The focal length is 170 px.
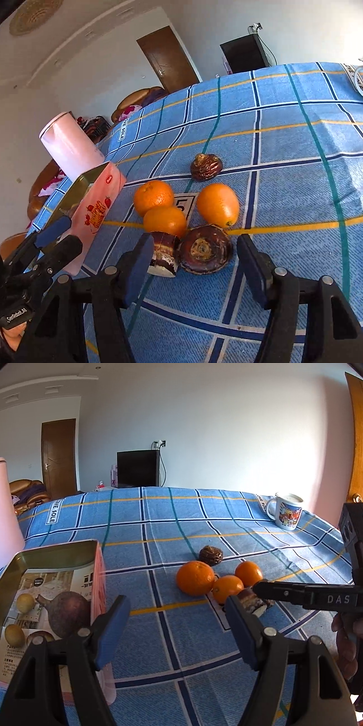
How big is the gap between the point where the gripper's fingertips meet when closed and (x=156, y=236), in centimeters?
3.0

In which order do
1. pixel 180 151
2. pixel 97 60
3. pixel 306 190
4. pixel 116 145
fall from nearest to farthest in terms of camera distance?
pixel 306 190 → pixel 180 151 → pixel 116 145 → pixel 97 60

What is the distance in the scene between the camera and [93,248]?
21.0 cm

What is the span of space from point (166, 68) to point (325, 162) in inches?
176.60

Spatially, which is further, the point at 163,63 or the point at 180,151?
the point at 163,63

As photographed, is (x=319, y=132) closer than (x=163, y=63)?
Yes

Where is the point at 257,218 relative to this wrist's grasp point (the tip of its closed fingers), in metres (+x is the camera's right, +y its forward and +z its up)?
(0.052, 0.004, 0.015)

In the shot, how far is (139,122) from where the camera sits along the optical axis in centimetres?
45.4

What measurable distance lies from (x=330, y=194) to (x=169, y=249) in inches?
5.51

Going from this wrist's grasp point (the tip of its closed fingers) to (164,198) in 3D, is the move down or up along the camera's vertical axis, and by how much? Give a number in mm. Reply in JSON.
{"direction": "up", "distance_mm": 27}

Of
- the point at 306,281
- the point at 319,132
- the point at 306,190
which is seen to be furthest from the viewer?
the point at 319,132

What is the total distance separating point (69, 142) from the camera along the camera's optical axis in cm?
40.5

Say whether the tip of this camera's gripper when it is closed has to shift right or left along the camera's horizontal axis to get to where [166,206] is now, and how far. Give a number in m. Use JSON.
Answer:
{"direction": "left", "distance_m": 0.024}

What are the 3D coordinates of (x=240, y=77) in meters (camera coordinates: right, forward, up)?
(0.121, 0.300, 0.223)

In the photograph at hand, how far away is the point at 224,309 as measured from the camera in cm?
9.0

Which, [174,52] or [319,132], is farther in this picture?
[174,52]

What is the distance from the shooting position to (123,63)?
127.67 inches

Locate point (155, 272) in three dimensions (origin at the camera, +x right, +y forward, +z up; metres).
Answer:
(-0.022, 0.121, -0.071)

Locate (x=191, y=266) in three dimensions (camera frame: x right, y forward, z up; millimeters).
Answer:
(6, 109, -58)

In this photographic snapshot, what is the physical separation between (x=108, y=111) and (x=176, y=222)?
14.760ft

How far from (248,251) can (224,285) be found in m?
0.041

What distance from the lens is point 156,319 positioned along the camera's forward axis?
103 millimetres

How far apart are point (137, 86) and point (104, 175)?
4216mm

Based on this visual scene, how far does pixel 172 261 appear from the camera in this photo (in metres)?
0.116

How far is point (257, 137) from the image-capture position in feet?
0.693

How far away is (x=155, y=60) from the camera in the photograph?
11.234ft

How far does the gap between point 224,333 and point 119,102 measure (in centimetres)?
451.4
